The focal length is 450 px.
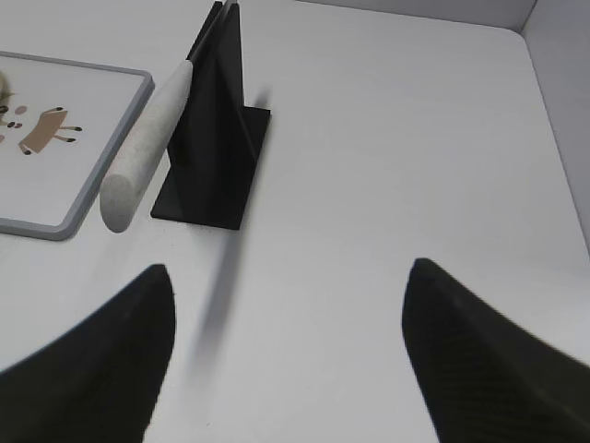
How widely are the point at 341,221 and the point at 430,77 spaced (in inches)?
9.60

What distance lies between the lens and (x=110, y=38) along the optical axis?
0.544 metres

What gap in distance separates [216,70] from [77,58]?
26.2 cm

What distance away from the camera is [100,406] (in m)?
0.078

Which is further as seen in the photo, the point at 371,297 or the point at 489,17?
the point at 489,17

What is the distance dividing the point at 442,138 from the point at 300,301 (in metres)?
0.241

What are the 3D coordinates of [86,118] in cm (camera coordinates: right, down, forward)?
(-21.0, -8.5, 45.4)

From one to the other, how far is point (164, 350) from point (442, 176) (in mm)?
379

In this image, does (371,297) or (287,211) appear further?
(287,211)

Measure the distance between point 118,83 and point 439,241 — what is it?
1.204ft

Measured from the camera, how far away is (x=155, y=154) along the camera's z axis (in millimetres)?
253

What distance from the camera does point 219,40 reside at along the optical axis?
349 millimetres

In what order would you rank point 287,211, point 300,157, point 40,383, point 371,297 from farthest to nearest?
point 300,157 → point 287,211 → point 371,297 → point 40,383

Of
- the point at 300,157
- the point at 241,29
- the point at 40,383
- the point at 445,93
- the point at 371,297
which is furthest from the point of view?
the point at 241,29

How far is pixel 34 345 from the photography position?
0.321m

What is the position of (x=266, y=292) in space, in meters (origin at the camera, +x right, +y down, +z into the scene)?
(-0.024, 0.069, 0.356)

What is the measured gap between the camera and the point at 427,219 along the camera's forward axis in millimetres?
409

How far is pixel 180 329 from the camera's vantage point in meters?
0.333

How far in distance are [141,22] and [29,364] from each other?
573 mm

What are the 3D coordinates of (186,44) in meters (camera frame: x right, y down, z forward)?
(-0.133, -0.192, 0.548)

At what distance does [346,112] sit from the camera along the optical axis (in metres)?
0.491

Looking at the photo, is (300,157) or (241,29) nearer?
(300,157)

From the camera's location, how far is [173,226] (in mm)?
390
